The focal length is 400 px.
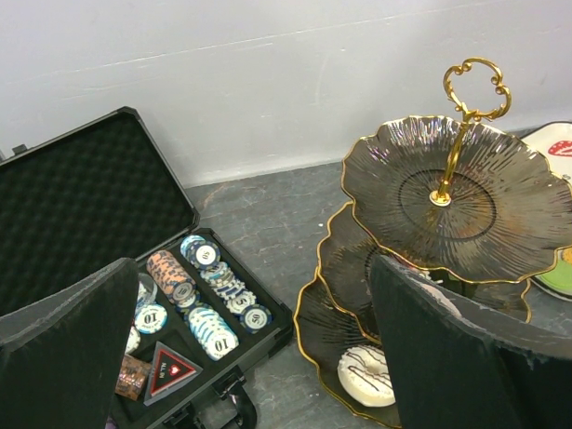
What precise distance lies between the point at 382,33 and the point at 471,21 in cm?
14.3

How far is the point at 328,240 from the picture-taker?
1.372 feet

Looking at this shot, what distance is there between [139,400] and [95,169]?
32.5cm

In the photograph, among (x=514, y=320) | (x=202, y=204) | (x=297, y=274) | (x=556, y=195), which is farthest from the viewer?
(x=202, y=204)

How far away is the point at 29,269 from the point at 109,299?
49.8 centimetres

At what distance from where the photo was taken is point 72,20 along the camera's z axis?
0.544m

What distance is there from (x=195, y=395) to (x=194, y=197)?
1.241ft

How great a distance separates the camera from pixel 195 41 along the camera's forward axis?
59.6 centimetres

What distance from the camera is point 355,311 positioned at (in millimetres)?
372

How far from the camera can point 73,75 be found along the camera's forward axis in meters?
0.595

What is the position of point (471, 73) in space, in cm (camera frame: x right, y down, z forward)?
(31.9, -24.3, 71.8)

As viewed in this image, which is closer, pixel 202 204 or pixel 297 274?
pixel 297 274

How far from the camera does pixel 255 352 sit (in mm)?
457

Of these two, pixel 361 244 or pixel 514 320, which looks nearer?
pixel 514 320

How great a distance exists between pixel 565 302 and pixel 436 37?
432 mm

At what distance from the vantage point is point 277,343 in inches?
18.88

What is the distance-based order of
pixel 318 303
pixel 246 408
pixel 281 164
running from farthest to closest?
pixel 281 164 > pixel 318 303 > pixel 246 408

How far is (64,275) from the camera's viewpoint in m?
0.529

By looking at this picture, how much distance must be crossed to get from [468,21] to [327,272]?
508 mm

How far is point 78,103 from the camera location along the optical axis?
0.624 metres

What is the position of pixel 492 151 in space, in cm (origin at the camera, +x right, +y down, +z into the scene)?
(17.2, -5.3, 34.9)

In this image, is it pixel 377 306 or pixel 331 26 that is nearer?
pixel 377 306

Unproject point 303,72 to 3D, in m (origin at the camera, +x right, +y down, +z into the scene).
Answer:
(0.027, -0.233, 0.662)
